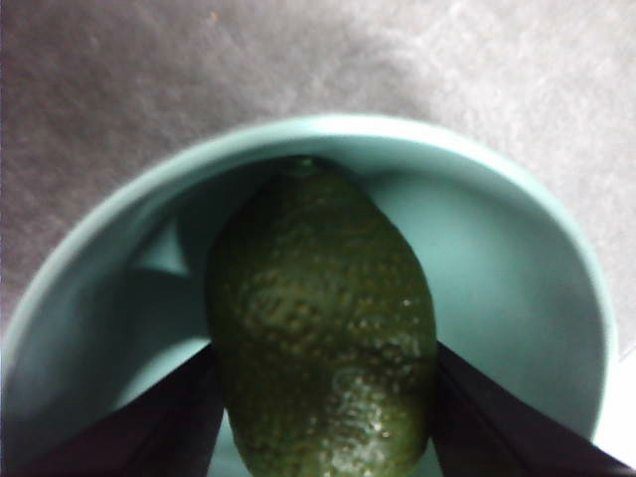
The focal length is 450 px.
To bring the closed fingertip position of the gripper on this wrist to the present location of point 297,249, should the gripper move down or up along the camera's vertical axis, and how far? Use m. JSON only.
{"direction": "up", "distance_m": 0.028}

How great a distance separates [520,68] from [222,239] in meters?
0.103

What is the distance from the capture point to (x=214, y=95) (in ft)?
0.398

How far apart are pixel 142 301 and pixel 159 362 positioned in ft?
0.059

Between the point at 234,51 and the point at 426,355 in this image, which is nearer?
the point at 426,355

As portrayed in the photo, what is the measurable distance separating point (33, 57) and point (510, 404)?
0.133m

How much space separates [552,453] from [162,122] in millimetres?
113

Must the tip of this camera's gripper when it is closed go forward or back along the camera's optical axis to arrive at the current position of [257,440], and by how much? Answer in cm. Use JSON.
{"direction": "back", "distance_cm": 3.5}

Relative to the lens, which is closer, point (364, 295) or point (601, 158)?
point (364, 295)

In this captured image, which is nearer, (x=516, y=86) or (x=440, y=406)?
(x=440, y=406)

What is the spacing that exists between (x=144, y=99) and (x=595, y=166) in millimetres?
140

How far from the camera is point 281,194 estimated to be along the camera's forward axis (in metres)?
0.093

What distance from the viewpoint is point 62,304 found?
0.100 meters

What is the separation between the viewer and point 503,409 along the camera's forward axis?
8.2cm

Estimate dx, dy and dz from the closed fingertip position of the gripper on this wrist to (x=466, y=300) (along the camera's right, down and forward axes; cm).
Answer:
(4.0, -1.2, 0.9)

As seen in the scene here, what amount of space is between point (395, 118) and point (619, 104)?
2.99 inches

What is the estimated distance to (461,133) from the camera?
0.451 ft

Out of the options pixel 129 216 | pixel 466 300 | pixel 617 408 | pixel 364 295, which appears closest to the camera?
pixel 364 295

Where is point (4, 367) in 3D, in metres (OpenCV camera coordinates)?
(-0.063, 0.025, 0.089)

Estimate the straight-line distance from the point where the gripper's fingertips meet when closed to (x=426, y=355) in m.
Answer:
0.037

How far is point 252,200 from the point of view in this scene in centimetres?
9.6

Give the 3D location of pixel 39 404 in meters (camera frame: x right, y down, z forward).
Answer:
(-0.059, 0.034, 0.093)

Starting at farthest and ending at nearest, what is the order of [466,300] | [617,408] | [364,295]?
[617,408] > [466,300] > [364,295]

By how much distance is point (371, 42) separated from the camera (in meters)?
0.125

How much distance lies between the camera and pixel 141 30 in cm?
11.4

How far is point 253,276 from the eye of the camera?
8.6 cm

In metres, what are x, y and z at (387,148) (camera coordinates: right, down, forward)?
(0.015, -0.023, 0.112)
